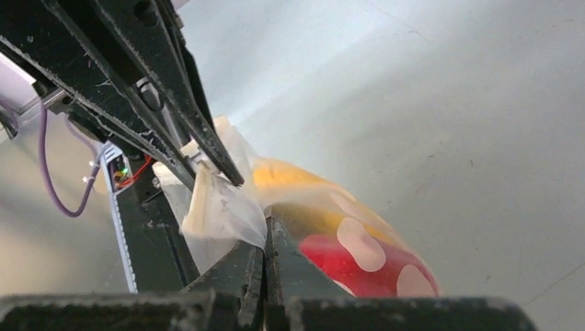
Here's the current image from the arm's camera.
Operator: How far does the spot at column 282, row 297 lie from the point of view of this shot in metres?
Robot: 0.073m.
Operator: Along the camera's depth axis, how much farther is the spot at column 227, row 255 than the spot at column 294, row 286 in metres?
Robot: 0.020m.
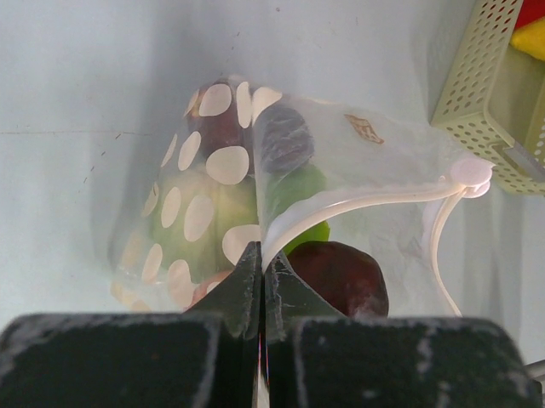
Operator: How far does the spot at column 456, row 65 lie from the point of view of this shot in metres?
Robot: 0.494m.
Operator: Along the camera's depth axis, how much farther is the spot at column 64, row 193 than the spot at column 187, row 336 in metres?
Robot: 0.263m.
